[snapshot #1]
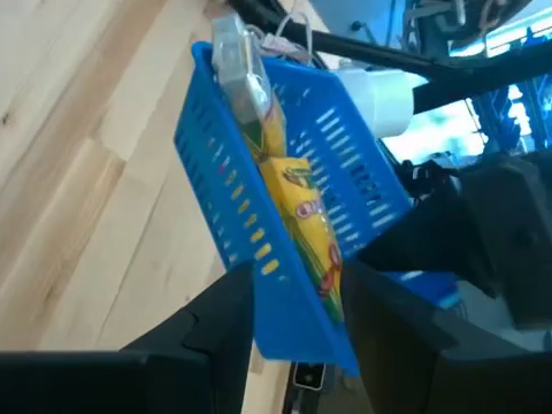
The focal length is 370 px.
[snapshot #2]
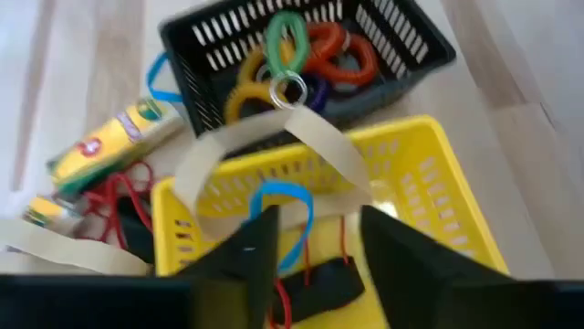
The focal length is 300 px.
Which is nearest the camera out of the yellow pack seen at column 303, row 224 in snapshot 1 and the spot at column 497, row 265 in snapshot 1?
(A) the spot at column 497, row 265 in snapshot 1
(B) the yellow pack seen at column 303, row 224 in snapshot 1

A

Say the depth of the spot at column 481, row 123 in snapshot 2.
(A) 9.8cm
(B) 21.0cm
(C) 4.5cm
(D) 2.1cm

B

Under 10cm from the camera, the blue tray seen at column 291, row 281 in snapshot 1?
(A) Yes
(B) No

B

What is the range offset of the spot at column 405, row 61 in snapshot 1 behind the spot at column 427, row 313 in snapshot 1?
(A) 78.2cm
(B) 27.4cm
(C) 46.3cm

C

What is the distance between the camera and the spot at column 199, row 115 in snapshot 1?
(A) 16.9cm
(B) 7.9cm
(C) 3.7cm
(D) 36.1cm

A

